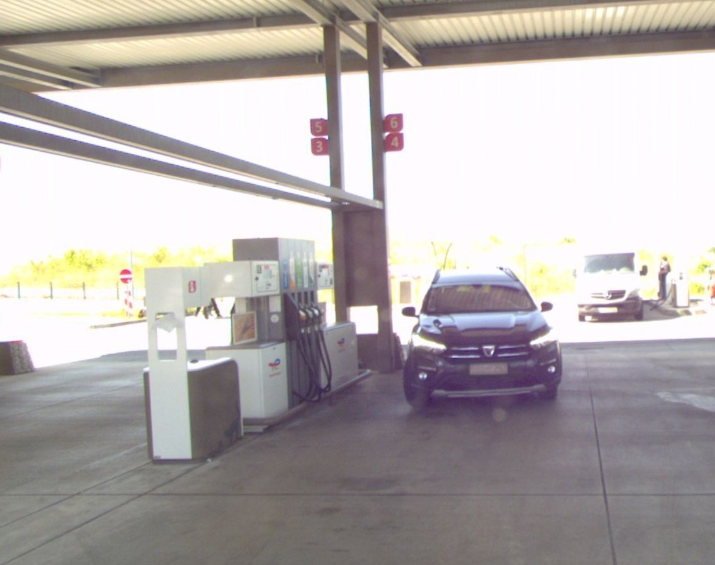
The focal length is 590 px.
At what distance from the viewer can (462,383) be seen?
6.05 meters

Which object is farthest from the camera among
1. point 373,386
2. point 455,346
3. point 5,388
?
point 5,388

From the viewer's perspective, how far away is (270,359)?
22.0ft

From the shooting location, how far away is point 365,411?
302 inches

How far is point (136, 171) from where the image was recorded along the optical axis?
4.84 meters

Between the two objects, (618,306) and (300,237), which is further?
(300,237)

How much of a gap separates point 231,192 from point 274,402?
7.13ft

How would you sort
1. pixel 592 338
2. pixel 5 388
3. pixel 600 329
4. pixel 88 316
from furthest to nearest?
pixel 88 316 → pixel 600 329 → pixel 592 338 → pixel 5 388

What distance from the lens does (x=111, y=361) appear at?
14924 millimetres

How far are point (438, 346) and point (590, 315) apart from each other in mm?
11104

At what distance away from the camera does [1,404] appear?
409 inches

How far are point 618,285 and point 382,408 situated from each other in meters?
10.8

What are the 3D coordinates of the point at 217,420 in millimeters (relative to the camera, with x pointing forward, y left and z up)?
(5915, 1143, -1240)

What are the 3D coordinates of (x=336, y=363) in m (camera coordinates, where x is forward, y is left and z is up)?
(8.10, 0.16, -1.06)

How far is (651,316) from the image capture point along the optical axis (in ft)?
56.8

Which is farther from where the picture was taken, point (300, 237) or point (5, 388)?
point (300, 237)

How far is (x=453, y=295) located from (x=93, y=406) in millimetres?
5379

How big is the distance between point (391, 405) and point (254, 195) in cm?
324

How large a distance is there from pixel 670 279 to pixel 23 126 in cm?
1862

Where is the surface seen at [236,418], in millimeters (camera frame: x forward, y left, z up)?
(6192, 1033, -1290)

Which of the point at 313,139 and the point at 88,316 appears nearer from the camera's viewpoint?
the point at 313,139

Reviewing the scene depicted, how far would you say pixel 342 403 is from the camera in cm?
822

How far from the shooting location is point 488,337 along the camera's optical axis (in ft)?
19.9
